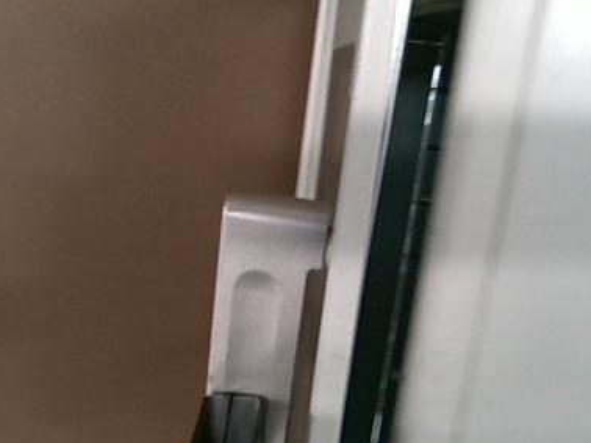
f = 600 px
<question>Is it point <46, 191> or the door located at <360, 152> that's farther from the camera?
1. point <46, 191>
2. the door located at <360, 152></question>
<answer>1. point <46, 191></answer>
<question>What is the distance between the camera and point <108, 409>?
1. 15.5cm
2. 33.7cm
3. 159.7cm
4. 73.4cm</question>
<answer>2. 33.7cm</answer>
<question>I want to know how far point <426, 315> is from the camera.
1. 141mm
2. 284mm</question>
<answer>1. 141mm</answer>
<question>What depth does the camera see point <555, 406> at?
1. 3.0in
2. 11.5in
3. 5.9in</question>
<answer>3. 5.9in</answer>
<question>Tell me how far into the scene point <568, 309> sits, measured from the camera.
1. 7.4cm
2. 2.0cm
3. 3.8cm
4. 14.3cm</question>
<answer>4. 14.3cm</answer>
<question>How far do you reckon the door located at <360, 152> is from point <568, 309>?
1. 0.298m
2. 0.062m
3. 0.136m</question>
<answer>2. 0.062m</answer>
